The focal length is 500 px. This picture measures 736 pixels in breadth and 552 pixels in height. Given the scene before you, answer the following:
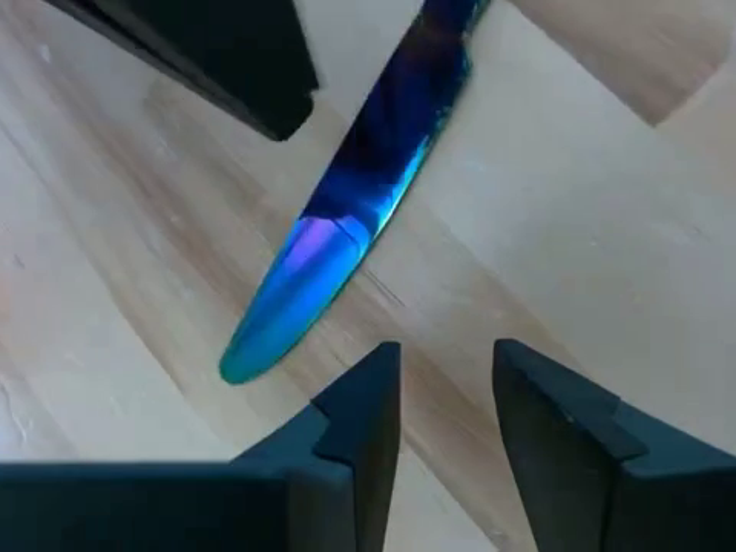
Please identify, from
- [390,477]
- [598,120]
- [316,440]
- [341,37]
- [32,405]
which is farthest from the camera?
[32,405]

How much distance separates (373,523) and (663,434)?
4.0 cm

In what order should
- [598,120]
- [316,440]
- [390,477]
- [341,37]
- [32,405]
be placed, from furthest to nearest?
[32,405]
[341,37]
[598,120]
[390,477]
[316,440]

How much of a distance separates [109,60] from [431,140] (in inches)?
4.47

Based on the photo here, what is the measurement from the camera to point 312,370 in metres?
0.140

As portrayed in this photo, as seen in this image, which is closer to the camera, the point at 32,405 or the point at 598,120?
the point at 598,120

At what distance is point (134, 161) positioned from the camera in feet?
0.536

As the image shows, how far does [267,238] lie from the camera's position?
0.145m

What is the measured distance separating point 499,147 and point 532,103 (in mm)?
13

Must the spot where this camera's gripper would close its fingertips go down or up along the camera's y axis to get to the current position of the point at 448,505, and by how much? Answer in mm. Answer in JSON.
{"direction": "down", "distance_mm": 39}

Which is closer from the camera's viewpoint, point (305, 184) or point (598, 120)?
point (598, 120)

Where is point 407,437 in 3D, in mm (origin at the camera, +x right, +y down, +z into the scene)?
(10, 42, 129)

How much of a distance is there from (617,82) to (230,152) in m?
0.105

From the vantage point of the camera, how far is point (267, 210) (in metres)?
0.145

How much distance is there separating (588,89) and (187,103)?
4.51 inches

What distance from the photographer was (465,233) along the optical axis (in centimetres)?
12.3

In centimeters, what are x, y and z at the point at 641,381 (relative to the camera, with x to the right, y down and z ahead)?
(6.2, 2.4, 10.8)

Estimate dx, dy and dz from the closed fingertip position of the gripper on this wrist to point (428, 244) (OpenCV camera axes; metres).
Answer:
(-0.004, -0.028, 0.018)

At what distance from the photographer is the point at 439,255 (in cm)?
12.6

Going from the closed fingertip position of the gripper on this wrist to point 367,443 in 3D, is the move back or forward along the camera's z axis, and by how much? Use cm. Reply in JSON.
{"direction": "back", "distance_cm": 4.6}

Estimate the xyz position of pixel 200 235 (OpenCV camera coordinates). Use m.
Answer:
(-0.050, -0.012, 0.154)

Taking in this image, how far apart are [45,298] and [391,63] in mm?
142

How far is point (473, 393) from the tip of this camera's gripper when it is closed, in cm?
1.9

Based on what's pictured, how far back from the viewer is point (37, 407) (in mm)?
181

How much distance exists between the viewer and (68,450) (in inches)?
6.90

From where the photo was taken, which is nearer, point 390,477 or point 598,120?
point 390,477

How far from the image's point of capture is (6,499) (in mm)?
35
